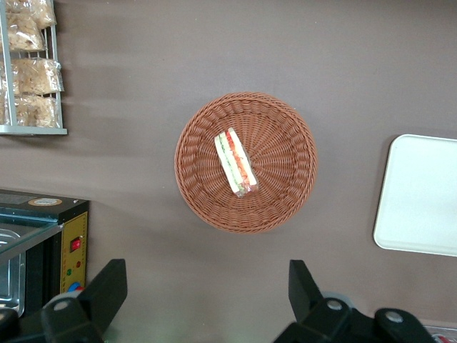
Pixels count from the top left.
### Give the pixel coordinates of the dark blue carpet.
Not in the image.

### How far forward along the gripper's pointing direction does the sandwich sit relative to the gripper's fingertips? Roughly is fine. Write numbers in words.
Thirty-seven centimetres.

